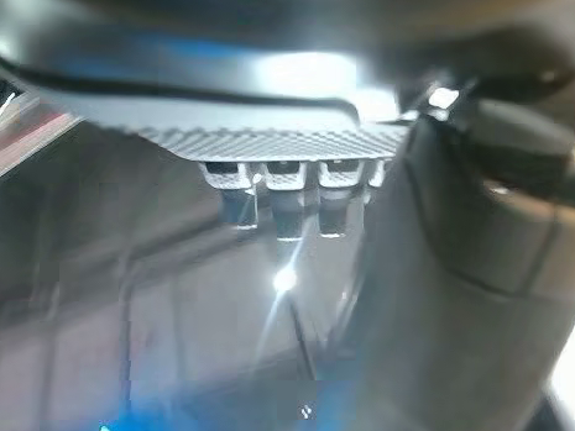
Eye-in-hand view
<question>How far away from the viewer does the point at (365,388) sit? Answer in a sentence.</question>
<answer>From the viewpoint of this photo, the point at (365,388) is 3.0in away.</answer>
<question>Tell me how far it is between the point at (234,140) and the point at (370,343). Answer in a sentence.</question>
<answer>The point at (234,140) and the point at (370,343) sit about 1.9in from each other.</answer>
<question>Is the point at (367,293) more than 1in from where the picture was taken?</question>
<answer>yes</answer>
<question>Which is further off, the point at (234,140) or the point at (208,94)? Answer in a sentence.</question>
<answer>Of the point at (234,140) and the point at (208,94), the one farther from the camera is the point at (234,140).</answer>
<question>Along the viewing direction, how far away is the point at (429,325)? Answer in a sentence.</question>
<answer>Seen from the camera, the point at (429,325) lies at a depth of 2.3in.</answer>
